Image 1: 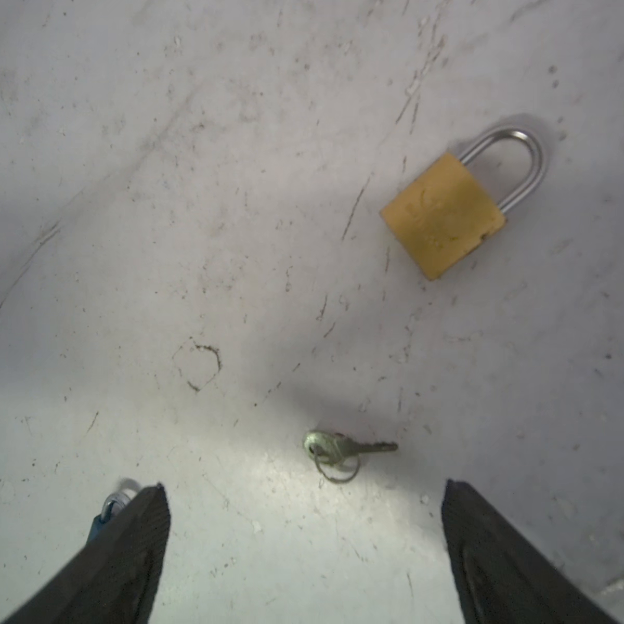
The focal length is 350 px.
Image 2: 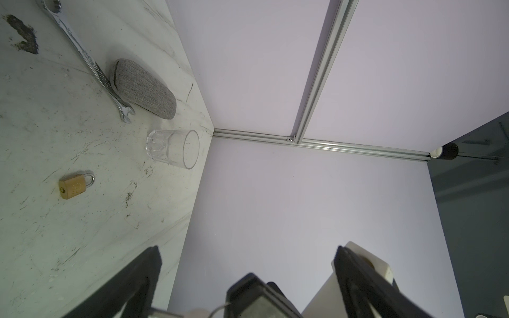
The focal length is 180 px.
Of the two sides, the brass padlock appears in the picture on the left.
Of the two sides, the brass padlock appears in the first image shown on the right.
